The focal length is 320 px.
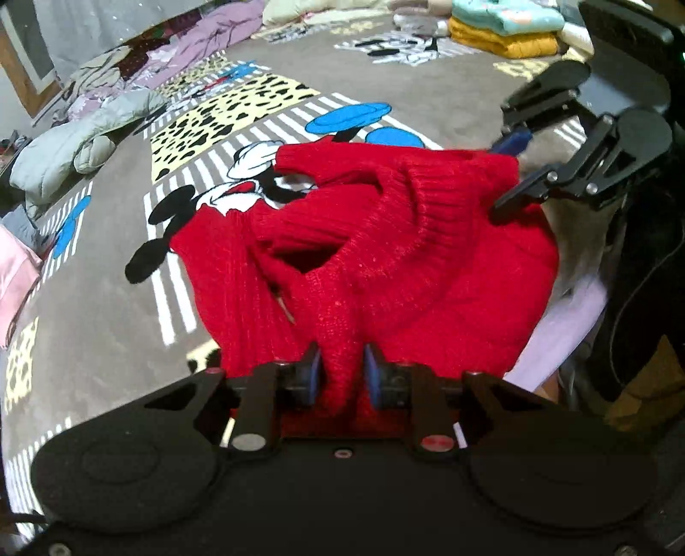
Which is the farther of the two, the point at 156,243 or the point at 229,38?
the point at 229,38

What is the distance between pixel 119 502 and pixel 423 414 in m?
0.068

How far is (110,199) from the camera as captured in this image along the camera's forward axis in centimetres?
44.2

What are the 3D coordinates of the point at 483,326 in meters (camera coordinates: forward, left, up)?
(0.161, -0.075, -0.028)

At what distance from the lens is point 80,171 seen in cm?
53.0

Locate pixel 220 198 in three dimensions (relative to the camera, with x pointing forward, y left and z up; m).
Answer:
(0.336, 0.142, 0.088)

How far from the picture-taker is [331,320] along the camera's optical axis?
135 mm

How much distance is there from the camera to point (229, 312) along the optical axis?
16.3 centimetres

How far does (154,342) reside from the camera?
0.243 m

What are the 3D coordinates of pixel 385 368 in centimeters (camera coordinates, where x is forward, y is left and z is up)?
(10.2, -1.3, -3.1)

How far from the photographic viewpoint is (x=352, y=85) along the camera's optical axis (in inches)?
17.88

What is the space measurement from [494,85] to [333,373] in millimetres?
480

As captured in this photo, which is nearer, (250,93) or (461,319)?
(461,319)

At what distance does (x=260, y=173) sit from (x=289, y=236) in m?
0.188

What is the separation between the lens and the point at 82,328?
0.276 metres

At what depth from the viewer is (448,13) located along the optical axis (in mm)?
485

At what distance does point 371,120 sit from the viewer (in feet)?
1.214

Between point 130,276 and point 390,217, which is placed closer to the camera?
point 390,217

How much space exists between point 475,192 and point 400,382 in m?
0.123

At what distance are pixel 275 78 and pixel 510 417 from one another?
685 millimetres

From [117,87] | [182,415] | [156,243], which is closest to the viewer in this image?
[182,415]

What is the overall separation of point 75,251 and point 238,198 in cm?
33.0

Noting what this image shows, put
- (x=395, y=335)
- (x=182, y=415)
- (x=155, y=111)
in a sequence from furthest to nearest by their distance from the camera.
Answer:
(x=155, y=111)
(x=395, y=335)
(x=182, y=415)
